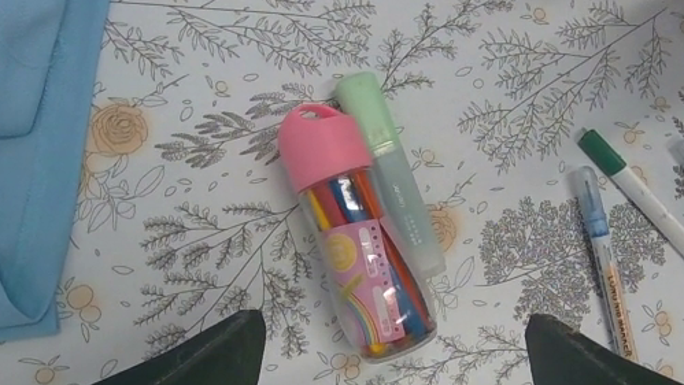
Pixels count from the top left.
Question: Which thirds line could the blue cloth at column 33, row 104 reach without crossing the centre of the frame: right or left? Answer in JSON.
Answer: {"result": "left"}

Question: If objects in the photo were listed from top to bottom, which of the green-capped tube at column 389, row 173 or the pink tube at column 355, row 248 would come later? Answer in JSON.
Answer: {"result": "the pink tube"}

